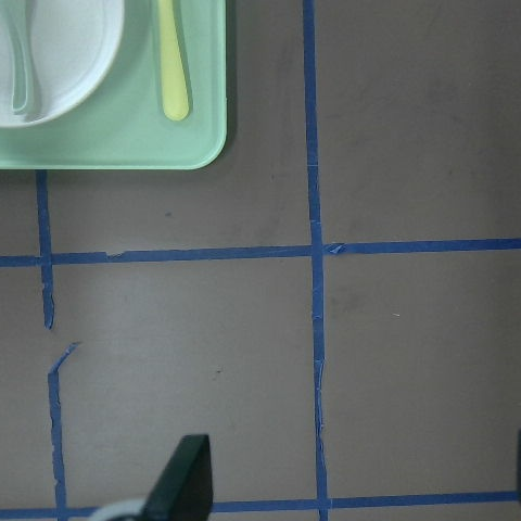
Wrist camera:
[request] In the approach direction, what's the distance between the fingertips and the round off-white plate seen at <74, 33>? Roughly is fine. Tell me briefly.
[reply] Close to 12 inches.
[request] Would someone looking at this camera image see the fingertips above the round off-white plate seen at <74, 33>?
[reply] No.
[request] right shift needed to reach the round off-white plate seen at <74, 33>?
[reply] no
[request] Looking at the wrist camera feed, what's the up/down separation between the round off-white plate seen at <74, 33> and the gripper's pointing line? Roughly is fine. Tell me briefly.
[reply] Target offset 9 inches up.
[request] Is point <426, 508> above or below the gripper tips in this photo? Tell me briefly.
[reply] Point <426, 508> appears below the gripper tips in the photo.
